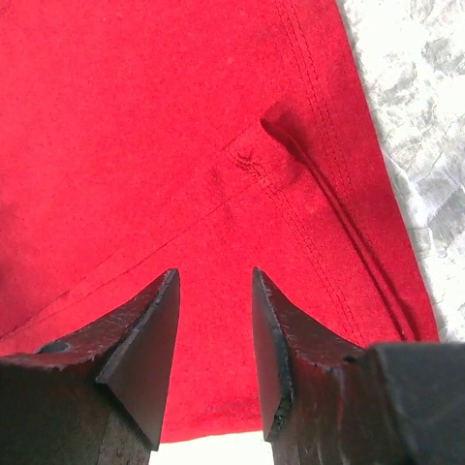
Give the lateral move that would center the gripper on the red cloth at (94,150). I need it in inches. 3.4 to the left
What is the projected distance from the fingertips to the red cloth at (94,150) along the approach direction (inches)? 4.8
